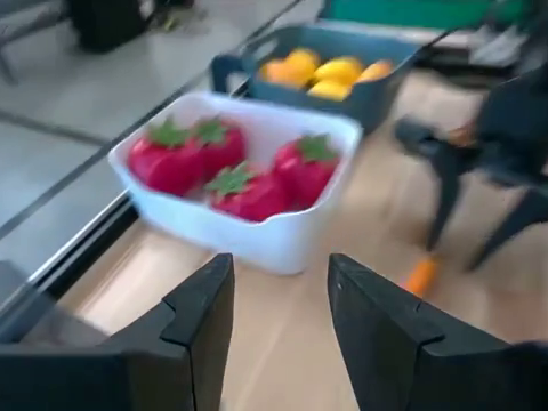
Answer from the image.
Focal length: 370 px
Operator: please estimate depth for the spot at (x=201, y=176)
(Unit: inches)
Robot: approx. 13.4in
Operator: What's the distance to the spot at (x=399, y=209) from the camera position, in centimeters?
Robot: approx. 37.1cm
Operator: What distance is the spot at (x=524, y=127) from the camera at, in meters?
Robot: approx. 0.254m
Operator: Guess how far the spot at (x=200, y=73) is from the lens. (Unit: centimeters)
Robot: approx. 280.3cm
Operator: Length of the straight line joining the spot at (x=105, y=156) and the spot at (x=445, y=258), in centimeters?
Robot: approx. 202.4cm
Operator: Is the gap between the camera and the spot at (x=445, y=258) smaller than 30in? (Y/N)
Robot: Y
